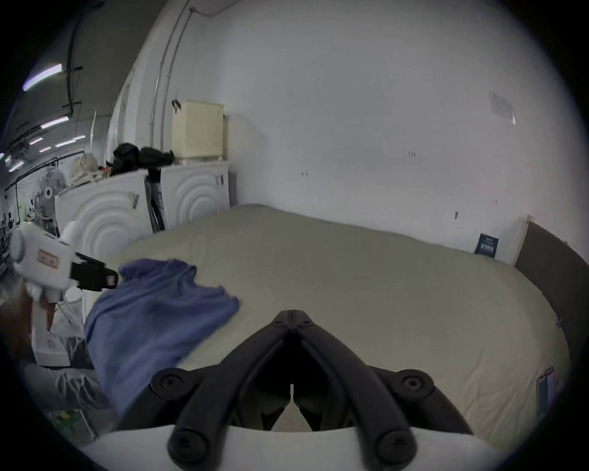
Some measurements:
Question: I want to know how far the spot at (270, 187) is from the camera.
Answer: about 48.5 inches

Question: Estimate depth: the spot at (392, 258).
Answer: about 23.7 inches

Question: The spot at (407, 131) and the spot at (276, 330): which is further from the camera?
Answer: the spot at (407, 131)

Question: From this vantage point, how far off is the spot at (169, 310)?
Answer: about 12.3 inches

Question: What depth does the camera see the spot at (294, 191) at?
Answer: about 45.5 inches

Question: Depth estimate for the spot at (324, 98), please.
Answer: about 33.0 inches

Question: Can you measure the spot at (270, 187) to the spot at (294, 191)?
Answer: about 7.8 inches

